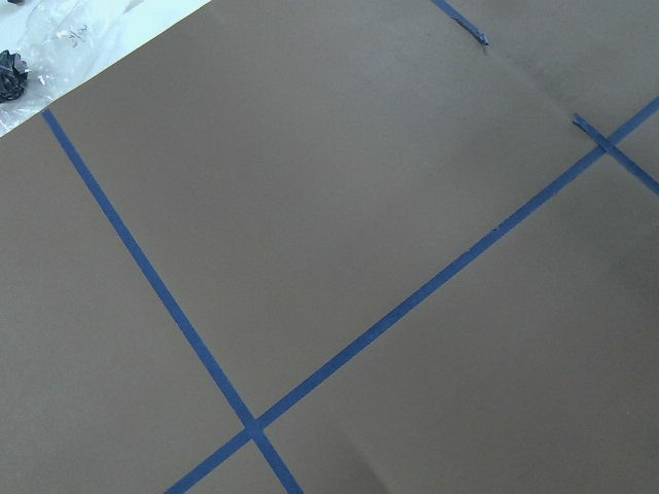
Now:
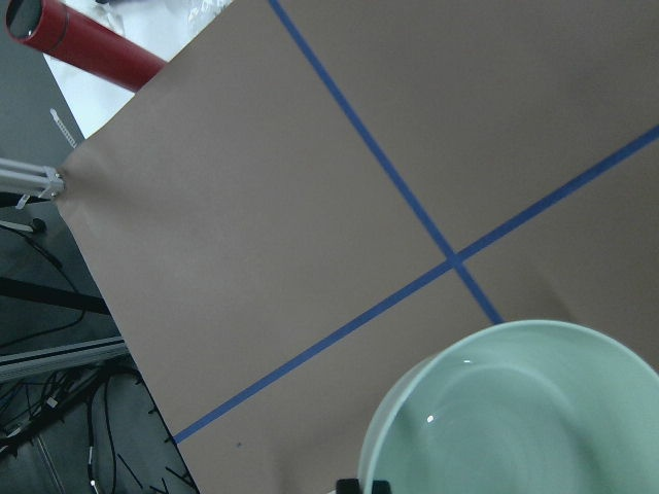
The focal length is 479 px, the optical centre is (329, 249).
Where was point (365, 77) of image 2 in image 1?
[154, 220]
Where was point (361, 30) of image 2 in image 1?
[153, 172]
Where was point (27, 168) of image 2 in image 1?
out of view
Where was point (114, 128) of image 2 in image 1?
out of view
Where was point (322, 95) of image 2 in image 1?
[104, 237]
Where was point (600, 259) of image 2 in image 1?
[410, 415]
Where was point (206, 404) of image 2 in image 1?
out of view
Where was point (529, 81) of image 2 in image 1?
[324, 228]
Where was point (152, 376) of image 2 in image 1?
out of view
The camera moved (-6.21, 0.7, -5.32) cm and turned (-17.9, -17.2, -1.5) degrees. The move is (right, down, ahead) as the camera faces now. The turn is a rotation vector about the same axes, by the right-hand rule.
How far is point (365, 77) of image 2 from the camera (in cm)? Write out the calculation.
Match in image 1: (154, 220)
Lens distortion: small
Corrected for the turn = (154, 220) rotated by (17.9, 17.2, 1.5) degrees = (302, 65)
Shift in x = 302 - 365 = -63 px
Pixels from centre = 302 - 329 = -27 px
Depth = (focal length * move right - pixels from centre * move ahead) / shift = (479 * (-6.21) - (-27) * (-5.32)) / (-63) = (-2974.59 - 143.64) / (-63) = -3118.23 / (-63) = 49.5 cm
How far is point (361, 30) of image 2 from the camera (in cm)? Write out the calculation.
Match in image 1: (153, 172)
Lens distortion: small
Corrected for the turn = (153, 172) rotated by (17.9, 17.2, 1.5) degrees = (299, 11)
Shift in x = 299 - 361 = -62 px
Pixels from centre = 299 - 329 = -30 px
Depth = (focal length * move right - pixels from centre * move ahead) / shift = (479 * (-6.21) - (-30) * (-5.32)) / (-62) = (-2974.59 - 159.6) / (-62) = -3134.19 / (-62) = 50.6 cm
